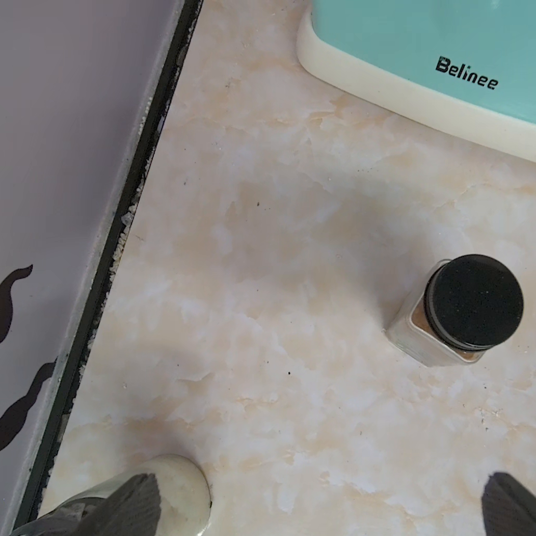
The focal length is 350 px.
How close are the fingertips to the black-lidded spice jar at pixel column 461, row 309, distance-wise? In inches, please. 4.1 inches.
